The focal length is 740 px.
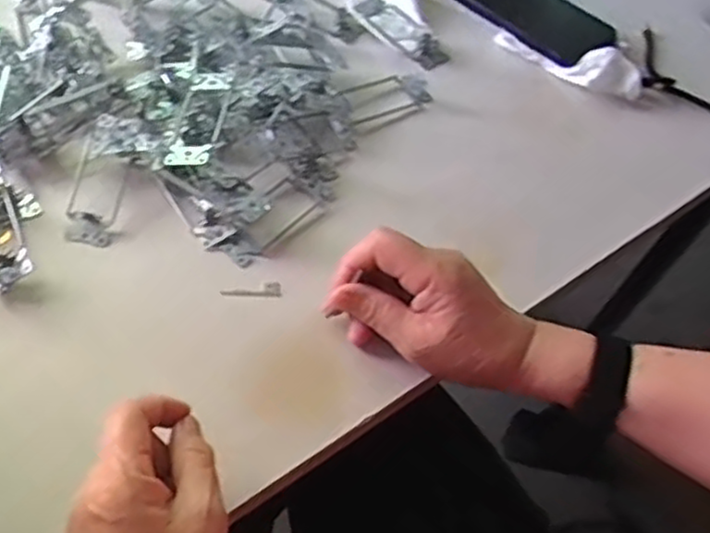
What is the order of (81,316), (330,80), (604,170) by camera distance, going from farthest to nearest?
(604,170) → (330,80) → (81,316)

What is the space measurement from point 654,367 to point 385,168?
0.257 m

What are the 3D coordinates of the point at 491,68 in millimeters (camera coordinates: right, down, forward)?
(119, -175, 684)

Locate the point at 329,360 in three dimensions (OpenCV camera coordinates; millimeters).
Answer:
(-18, 63, 499)

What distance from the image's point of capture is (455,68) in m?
0.681

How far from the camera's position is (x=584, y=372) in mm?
459

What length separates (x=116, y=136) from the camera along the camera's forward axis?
551 millimetres

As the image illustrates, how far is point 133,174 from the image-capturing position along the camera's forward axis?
22.06 inches

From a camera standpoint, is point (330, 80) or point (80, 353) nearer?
point (80, 353)

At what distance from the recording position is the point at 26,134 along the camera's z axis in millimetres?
548

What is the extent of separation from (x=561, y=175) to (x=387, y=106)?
170mm

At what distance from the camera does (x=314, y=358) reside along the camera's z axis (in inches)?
19.68

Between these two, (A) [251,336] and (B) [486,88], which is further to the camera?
(B) [486,88]

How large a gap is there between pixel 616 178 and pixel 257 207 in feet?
1.096

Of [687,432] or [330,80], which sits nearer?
[687,432]

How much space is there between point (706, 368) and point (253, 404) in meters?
0.271

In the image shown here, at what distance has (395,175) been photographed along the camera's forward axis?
619 millimetres

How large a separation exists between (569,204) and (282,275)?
0.300m

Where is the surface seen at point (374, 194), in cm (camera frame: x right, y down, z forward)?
(1.5, -5.7, 59.8)

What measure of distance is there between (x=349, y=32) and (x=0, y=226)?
0.360 metres

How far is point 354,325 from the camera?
0.492 m

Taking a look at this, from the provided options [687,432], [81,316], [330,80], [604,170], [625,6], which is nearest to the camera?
[687,432]

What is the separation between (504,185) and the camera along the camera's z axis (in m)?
0.681
